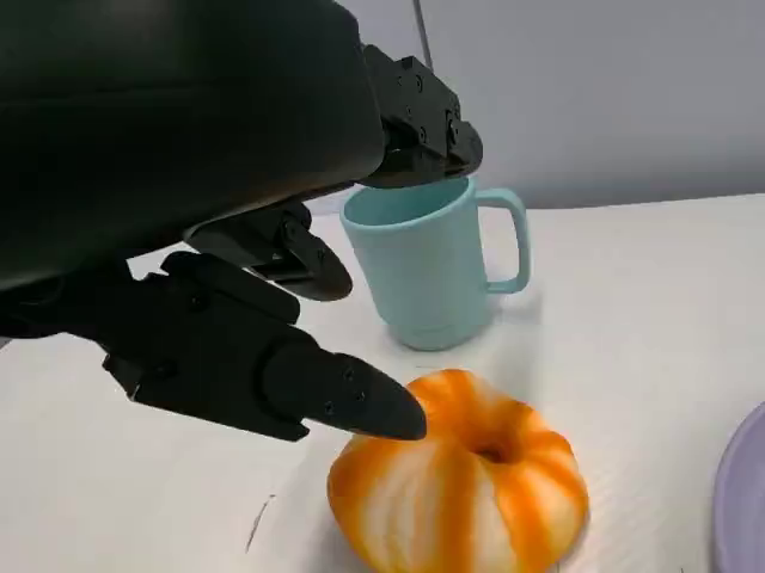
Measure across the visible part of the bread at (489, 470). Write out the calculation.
Physical size ≈ 10.2 cm
Edge pixels: (330, 470), (579, 470)
Apparent size = 579 − 330 = 249 px
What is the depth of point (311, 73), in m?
0.073
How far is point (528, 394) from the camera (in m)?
0.261
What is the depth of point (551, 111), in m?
0.402
